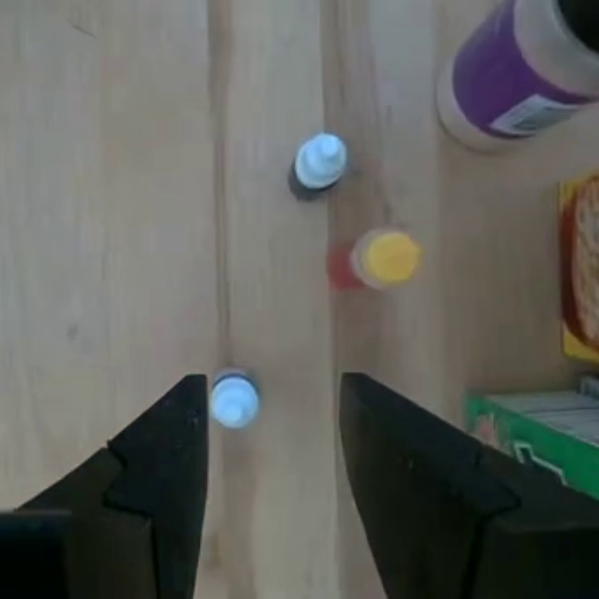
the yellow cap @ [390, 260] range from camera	17.3 centimeters.
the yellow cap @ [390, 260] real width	1.6 centimeters.
